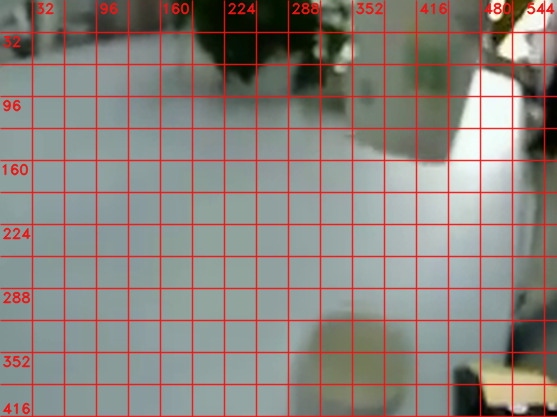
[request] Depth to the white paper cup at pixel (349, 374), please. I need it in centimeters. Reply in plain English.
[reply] The white paper cup at pixel (349, 374) is at a depth of 25.3 cm.
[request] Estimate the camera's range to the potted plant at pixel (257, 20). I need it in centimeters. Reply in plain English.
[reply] The z-distance from the camera to the potted plant at pixel (257, 20) is 79.7 cm.
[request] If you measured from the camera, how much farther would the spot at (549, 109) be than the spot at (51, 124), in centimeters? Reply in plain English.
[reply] The distance from the camera to the spot at (549, 109) exceeds that to the spot at (51, 124) by 233.9 cm.
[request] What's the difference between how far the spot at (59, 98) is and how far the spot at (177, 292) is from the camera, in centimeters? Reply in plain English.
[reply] Subtracting the depth of the spot at (177, 292) from that of the spot at (59, 98) gives 39.4 cm.
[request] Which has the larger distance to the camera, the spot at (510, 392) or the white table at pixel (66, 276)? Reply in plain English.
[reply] Comparing the spot at (510, 392) with the white table at pixel (66, 276), the object at greater depth is the white table at pixel (66, 276).
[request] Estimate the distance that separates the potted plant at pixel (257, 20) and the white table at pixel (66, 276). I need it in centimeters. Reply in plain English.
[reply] Measured in 3D, the distance from the potted plant at pixel (257, 20) to the white table at pixel (66, 276) is 58.7 cm.
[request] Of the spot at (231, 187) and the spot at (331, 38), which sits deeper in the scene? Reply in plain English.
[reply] Of the spot at (231, 187) and the spot at (331, 38), the camera is farther from the spot at (331, 38).
